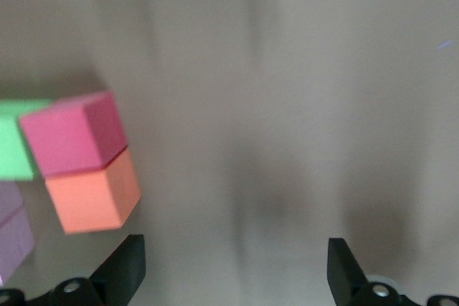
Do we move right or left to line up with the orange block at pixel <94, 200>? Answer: Pretty sure it's left.
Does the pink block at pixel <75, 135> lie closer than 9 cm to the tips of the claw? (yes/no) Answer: no
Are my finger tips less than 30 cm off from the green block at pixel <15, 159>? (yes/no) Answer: yes
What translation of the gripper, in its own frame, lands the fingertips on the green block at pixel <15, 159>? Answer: It's 21.3 cm to the left, 2.9 cm up and 12.4 cm forward.
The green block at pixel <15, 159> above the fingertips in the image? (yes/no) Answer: Yes.
